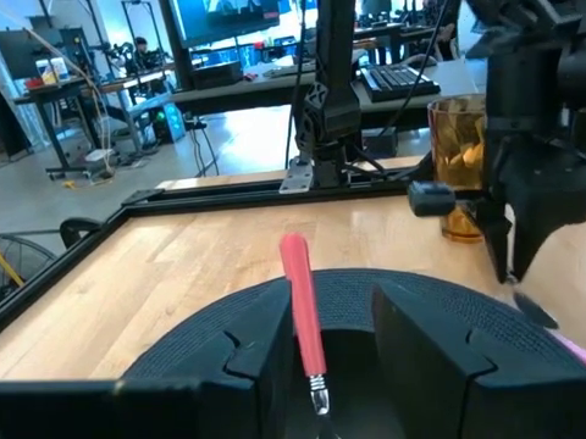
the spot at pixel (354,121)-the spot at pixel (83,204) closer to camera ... The spot at pixel (354,121)
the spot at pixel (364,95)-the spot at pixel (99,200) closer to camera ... The spot at pixel (364,95)
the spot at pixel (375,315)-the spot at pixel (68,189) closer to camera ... The spot at pixel (375,315)
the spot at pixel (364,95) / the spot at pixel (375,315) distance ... 98.1 cm
